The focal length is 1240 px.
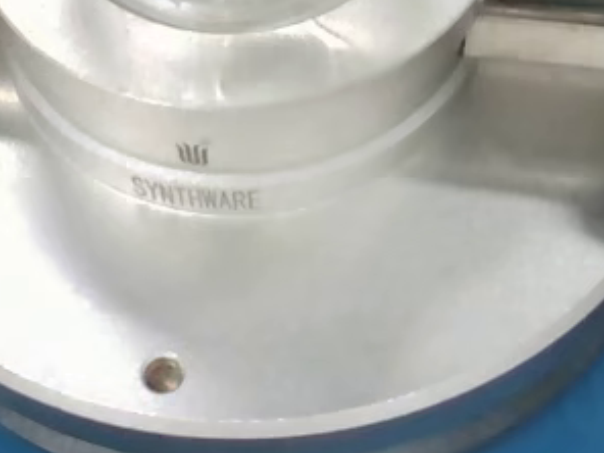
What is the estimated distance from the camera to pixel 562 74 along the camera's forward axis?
0.634ft

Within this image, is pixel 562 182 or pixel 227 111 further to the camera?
pixel 562 182

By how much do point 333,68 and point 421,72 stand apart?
14mm

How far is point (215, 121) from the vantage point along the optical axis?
16.8 centimetres

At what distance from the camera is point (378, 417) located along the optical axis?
0.559 ft

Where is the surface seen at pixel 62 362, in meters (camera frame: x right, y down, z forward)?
(-0.034, 0.019, 0.175)

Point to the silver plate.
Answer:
(254, 270)

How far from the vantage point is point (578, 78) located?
0.19 metres

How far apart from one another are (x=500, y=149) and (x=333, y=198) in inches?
1.06

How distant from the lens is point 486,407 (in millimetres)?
183

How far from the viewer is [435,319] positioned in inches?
6.98

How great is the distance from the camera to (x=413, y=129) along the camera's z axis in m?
0.18

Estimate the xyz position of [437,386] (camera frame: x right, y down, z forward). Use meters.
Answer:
(0.018, 0.022, 0.172)

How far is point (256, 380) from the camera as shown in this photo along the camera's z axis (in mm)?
173

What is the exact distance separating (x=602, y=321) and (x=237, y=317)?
0.06 m

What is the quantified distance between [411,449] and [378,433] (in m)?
0.02
